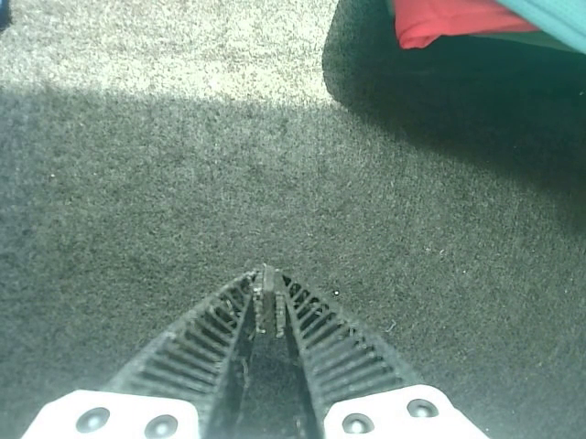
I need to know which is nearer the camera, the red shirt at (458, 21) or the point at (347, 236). the red shirt at (458, 21)
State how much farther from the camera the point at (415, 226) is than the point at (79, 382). around 2.6 cm
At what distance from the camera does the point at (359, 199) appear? around 15.6 cm
